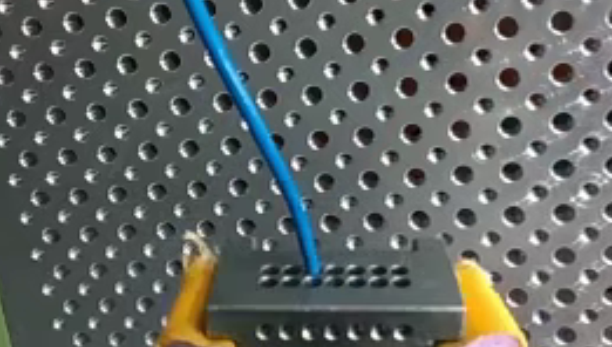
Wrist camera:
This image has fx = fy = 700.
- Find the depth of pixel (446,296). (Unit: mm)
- The range from the camera to pixel (446,296) is 117 mm.
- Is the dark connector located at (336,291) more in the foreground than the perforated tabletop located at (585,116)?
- yes
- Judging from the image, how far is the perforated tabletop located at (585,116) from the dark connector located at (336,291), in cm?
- The 3D distance between the perforated tabletop located at (585,116) and the dark connector located at (336,291) comes to 19.9 cm.
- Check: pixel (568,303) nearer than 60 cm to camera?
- yes
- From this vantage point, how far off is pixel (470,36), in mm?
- Along the camera's viewing axis, pixel (470,36) is 278 mm out.
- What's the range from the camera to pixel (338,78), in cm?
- The camera sees pixel (338,78) at a depth of 29.4 cm.
